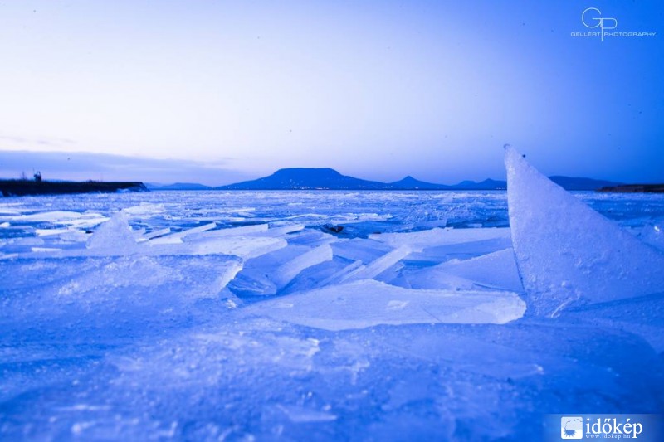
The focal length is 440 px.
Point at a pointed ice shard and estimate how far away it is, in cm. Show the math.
Pixel: (114, 236)
Edges: (87, 243), (131, 231)
Span in the image = sqrt((131 - 87)^2 + (243 - 231)^2) = 46 px
True span: about 20.5 cm
Depth = focal length * true span / span in the image = 440 * 20.5 / 46 = 196.1 cm
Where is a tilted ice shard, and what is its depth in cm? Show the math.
Pixel: (301, 264)
Edges: (273, 279), (330, 247)
Span in the image = sqrt((330 - 273)^2 + (279 - 247)^2) = 65 px
True span: about 25.5 cm
Depth = focal length * true span / span in the image = 440 * 25.5 / 65 = 172.6 cm
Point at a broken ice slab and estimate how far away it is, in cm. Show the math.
Pixel: (390, 307)
Edges: (246, 309), (524, 307)
Span in the image = sqrt((524 - 246)^2 + (309 - 307)^2) = 278 px
True span: about 65.5 cm
Depth = focal length * true span / span in the image = 440 * 65.5 / 278 = 103.7 cm
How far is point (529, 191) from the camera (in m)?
1.04
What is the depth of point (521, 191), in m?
1.04
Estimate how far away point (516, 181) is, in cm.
104.7
